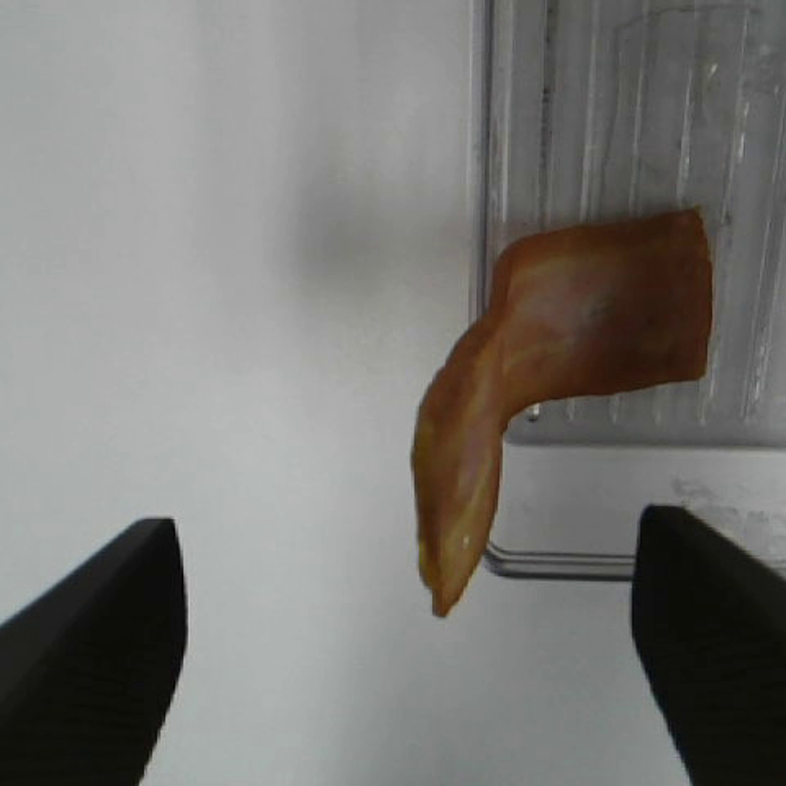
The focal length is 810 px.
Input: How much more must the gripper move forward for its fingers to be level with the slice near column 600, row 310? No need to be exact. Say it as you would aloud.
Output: nine centimetres
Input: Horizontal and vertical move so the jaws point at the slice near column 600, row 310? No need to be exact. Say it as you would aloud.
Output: five centimetres to the right, one centimetre up
